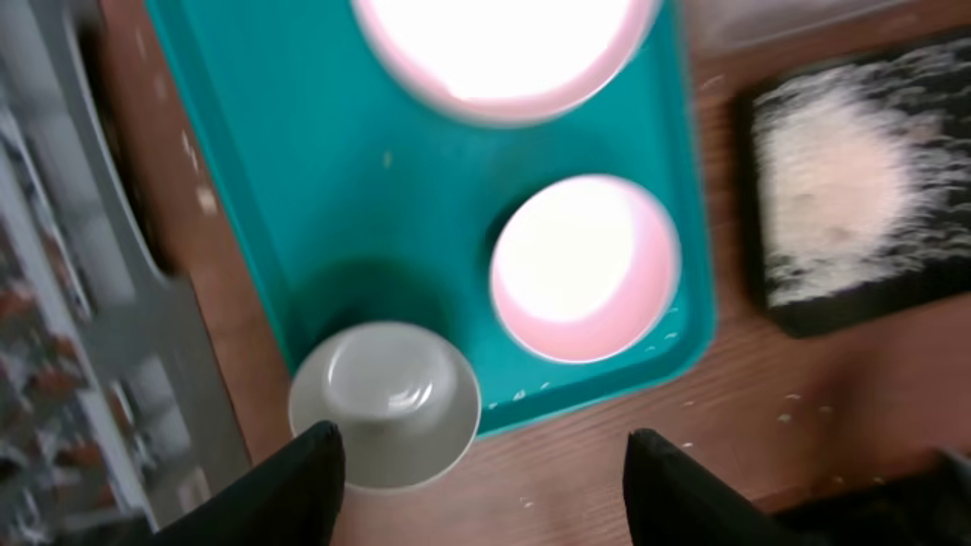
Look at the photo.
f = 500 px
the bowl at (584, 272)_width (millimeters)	122
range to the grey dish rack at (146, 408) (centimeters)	26.3
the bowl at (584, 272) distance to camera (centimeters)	34.5
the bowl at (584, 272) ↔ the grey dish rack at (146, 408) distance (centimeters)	27.5
